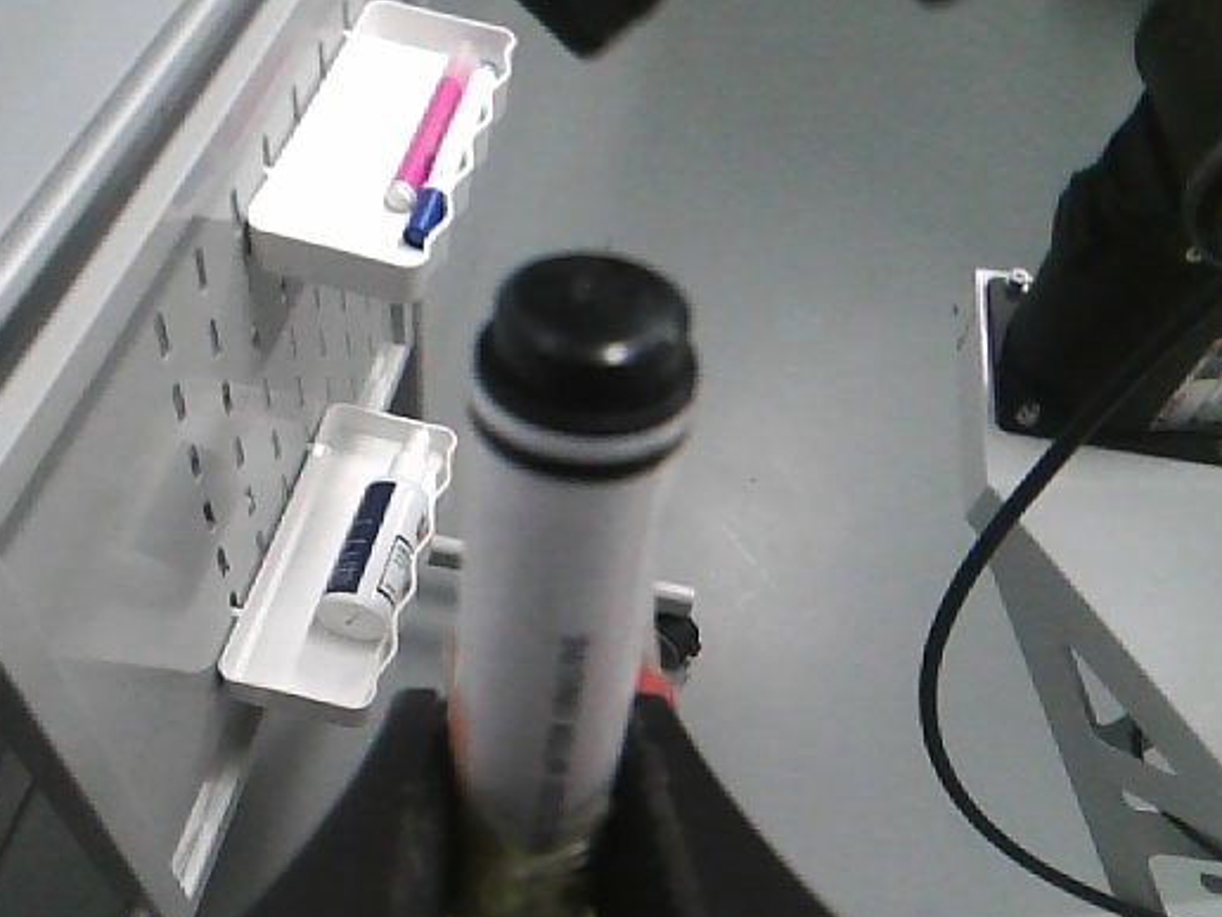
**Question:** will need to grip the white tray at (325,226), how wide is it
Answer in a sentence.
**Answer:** The white tray at (325,226) measures 4 inches across.

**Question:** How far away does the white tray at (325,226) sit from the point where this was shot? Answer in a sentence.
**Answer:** The camera is separated from the white tray at (325,226) by 22 inches.

